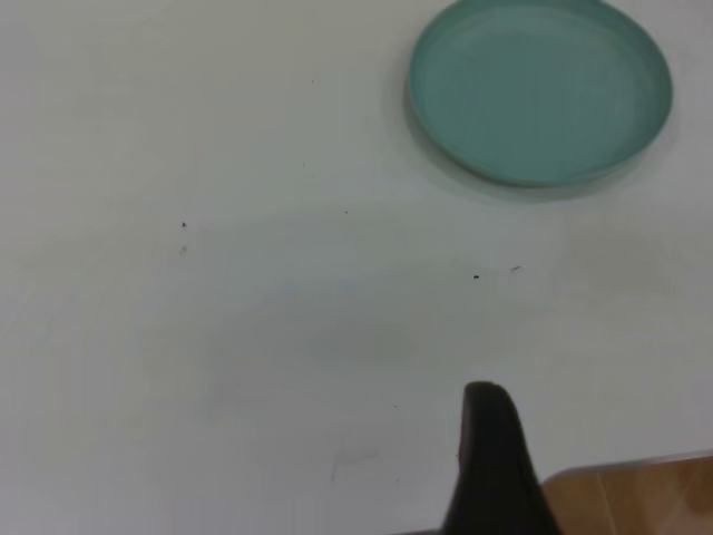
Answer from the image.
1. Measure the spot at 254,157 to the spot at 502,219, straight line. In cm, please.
19.2 centimetres
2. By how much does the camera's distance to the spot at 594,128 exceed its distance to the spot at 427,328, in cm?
7.0 centimetres
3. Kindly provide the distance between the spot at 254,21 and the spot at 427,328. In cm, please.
31.3 centimetres
